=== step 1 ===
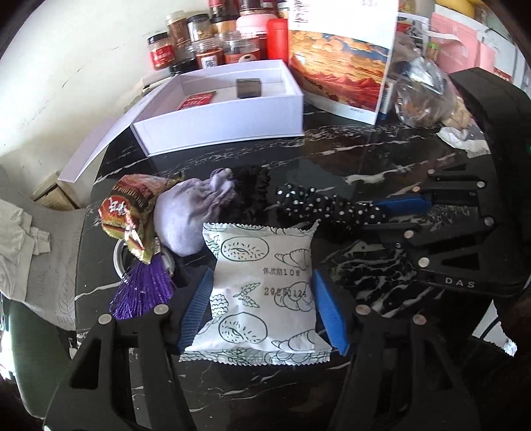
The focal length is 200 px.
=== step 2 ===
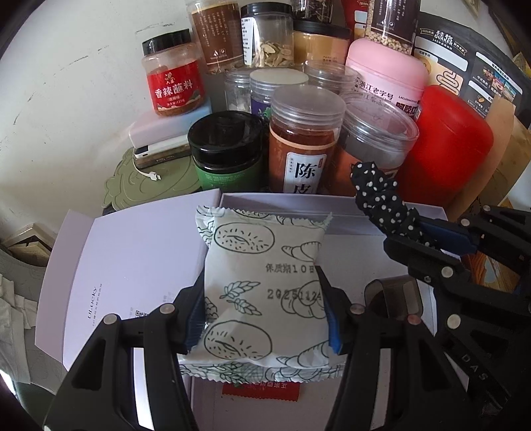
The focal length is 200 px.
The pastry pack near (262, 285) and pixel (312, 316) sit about 1.0 in from each other.
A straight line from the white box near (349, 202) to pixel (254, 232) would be 3.9 in long.
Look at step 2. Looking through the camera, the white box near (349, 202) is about 6.3 in away.
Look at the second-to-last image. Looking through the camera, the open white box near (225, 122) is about 9.1 in away.
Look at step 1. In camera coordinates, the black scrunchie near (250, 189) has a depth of 7.2 in.
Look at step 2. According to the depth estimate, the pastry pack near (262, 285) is 3.2 in from the camera.
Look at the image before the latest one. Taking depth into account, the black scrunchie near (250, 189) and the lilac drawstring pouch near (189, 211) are 2.4 in apart.
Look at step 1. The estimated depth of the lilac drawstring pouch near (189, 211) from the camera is 5.8 in.
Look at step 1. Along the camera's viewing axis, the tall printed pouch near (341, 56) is 8.4 in out.
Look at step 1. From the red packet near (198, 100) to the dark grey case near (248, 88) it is 3.9 in.
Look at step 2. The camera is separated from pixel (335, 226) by 7.3 in.
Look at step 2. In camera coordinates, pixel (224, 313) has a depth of 3.0 in.
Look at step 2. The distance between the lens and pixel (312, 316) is 3.1 in.
